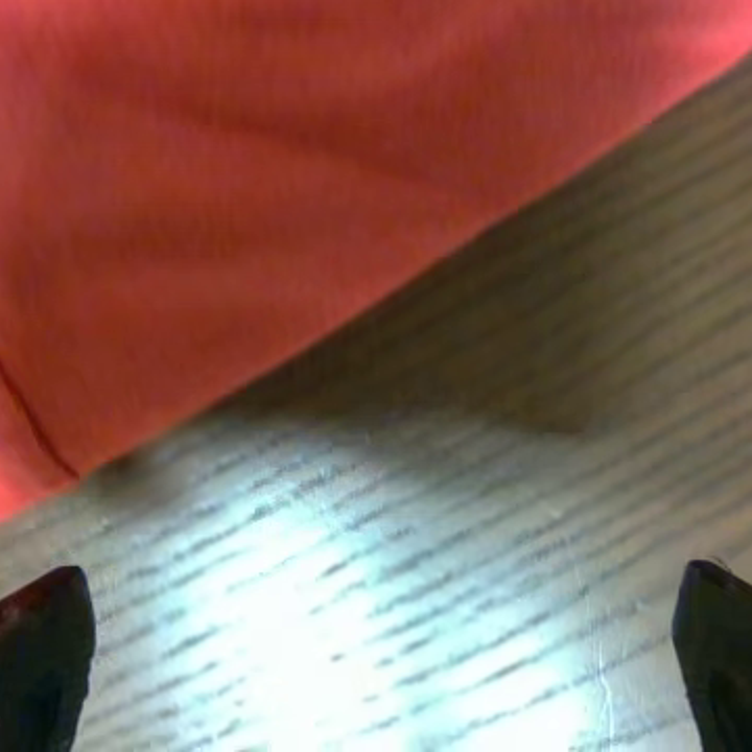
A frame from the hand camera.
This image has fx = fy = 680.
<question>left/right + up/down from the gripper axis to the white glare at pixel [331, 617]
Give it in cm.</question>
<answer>left 0.9 / down 2.3</answer>
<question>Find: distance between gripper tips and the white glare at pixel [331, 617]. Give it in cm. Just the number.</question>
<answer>3.5</answer>
